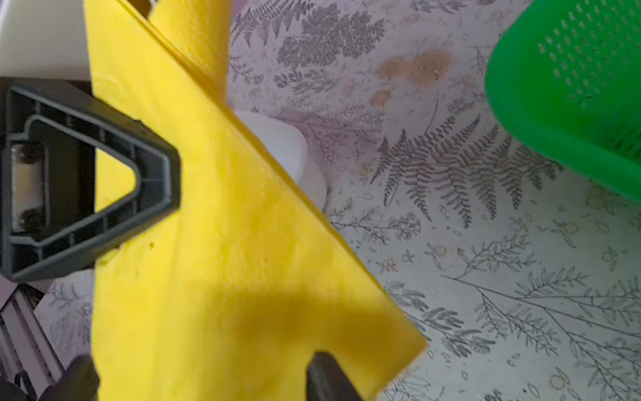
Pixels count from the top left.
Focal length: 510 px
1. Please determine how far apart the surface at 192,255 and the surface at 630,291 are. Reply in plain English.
Roughly 13.0 in in a straight line.
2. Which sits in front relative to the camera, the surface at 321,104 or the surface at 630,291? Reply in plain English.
the surface at 630,291
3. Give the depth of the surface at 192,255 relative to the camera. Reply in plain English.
Around 5.1 in.
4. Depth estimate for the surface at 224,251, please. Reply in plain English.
5.0 in.
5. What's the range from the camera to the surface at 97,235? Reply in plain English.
About 5.7 in from the camera.
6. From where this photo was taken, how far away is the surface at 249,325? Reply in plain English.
Roughly 5.2 in.
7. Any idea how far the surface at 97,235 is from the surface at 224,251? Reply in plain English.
Roughly 1.8 in.
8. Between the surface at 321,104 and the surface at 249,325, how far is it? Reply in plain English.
My estimate is 18.9 in.
